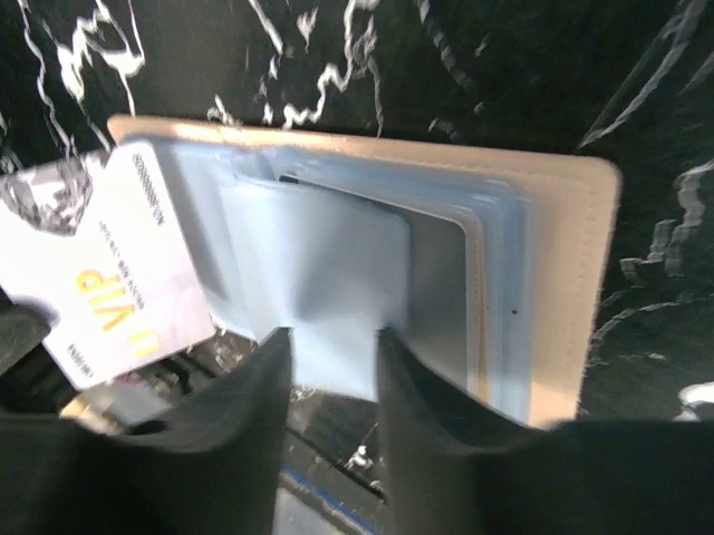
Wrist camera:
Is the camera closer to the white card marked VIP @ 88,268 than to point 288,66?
no
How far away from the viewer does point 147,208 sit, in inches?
5.9in
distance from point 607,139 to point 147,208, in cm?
12.6cm
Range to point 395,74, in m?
0.101m
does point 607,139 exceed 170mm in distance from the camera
no
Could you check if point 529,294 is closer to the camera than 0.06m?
no
